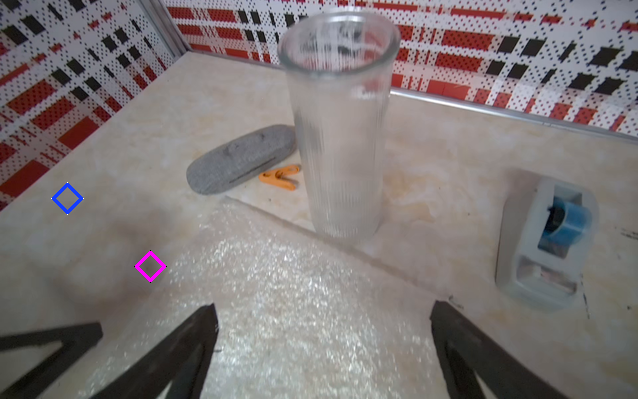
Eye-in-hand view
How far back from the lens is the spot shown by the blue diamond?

0.364 m.

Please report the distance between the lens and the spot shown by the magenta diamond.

0.287 m.

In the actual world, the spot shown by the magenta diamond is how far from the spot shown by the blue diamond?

0.224 m.

